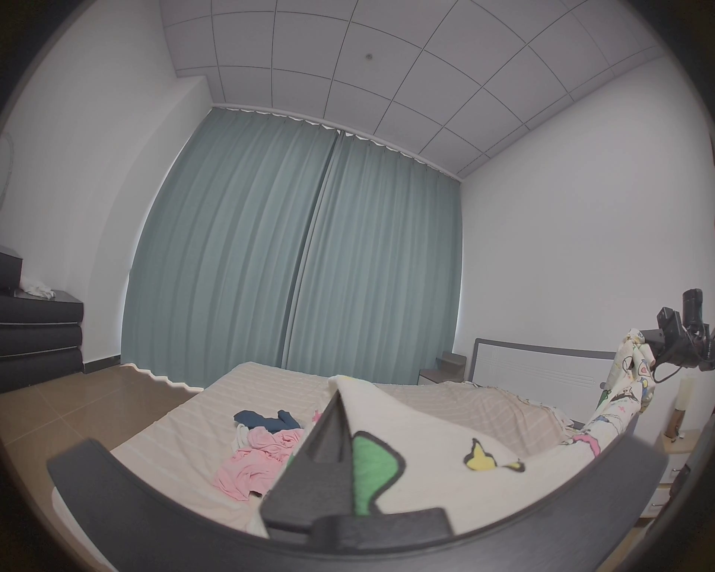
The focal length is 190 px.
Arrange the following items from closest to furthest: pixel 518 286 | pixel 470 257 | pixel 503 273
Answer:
pixel 518 286, pixel 503 273, pixel 470 257

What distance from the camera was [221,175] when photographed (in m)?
1.423

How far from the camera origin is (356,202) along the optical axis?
1.792 meters

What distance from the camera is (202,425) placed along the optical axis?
0.469 meters

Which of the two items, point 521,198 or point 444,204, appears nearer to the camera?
point 521,198

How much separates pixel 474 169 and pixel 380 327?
230.4 cm

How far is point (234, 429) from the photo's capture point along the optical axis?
20.39 inches

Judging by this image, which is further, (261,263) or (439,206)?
(439,206)

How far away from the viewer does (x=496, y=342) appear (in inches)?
55.23

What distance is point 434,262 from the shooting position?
1.989 metres

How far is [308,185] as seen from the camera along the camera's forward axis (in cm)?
165.7

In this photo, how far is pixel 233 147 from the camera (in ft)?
4.845

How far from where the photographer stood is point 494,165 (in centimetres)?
170.0

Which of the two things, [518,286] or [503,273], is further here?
[503,273]

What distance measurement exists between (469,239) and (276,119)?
2597 mm

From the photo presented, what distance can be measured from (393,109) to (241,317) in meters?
2.401

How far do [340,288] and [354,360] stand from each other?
0.640 metres

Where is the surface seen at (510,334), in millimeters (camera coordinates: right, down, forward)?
(1274, 399, 1308)

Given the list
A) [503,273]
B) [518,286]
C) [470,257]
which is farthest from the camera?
[470,257]

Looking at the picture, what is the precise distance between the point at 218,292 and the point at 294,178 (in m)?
1.225

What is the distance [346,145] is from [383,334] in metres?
2.041

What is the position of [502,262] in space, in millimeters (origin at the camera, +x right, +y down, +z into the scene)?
(1365, -218, 1540)

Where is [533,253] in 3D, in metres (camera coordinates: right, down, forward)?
(1.446, -0.263, 1.225)
